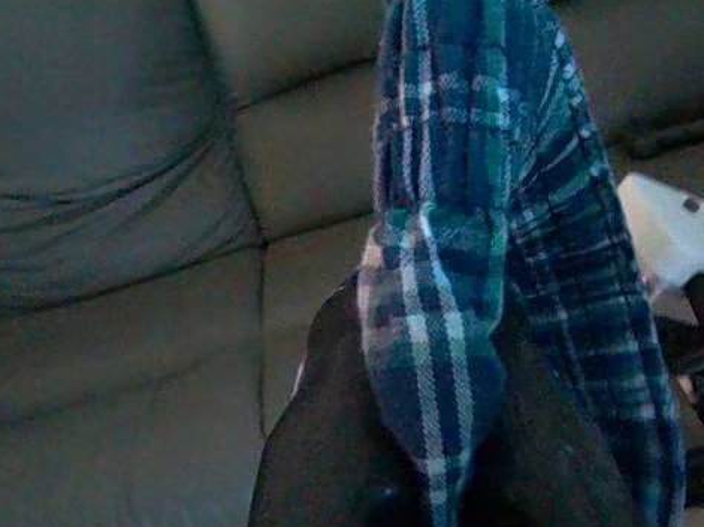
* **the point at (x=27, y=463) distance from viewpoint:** 673 millimeters.
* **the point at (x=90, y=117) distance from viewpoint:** 947 millimeters.
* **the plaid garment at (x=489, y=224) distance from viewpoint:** 65 millimeters.
